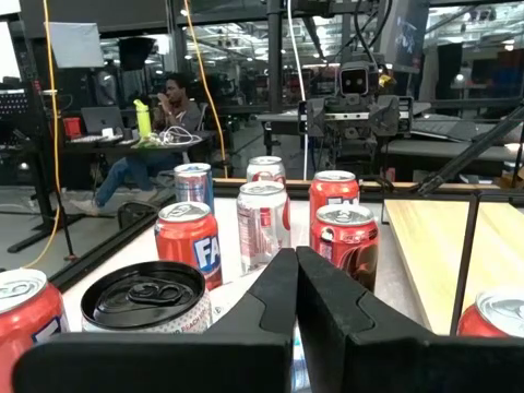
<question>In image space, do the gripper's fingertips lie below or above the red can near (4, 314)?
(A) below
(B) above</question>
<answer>B</answer>
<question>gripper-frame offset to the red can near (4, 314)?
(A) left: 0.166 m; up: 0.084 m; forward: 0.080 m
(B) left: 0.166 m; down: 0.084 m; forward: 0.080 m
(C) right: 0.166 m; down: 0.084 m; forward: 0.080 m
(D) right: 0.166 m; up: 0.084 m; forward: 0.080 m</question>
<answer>B</answer>
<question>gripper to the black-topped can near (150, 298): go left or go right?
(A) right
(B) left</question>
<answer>B</answer>
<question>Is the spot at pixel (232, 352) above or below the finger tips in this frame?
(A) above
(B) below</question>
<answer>B</answer>
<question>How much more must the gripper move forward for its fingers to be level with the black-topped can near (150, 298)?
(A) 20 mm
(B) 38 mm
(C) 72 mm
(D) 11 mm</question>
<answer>B</answer>
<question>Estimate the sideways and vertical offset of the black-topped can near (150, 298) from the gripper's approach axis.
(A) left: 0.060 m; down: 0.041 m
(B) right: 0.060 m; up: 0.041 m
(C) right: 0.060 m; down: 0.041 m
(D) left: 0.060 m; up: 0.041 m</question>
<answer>A</answer>
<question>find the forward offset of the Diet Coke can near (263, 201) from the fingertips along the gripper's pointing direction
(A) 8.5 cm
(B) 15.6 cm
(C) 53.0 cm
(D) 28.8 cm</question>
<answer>D</answer>
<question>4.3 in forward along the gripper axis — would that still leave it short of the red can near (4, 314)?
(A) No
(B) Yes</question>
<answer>A</answer>
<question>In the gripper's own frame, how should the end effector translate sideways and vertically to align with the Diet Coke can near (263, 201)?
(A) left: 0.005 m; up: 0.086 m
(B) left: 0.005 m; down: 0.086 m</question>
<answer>B</answer>
